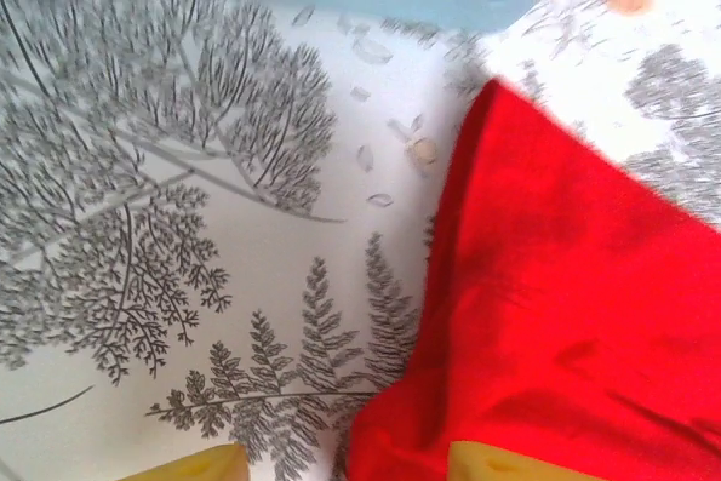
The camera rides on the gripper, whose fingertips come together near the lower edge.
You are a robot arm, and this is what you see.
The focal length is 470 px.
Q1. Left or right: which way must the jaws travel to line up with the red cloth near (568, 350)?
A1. Hmm, right.

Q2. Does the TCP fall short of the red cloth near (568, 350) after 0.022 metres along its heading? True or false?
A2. true

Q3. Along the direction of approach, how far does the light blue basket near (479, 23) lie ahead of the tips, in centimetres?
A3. Something like 8.8 centimetres.

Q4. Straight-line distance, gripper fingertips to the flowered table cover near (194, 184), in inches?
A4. 2.9 inches.

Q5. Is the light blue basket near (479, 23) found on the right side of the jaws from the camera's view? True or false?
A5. true

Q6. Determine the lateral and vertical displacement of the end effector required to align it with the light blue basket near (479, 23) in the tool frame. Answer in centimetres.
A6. You'd move 3.9 centimetres right and 8.3 centimetres up.

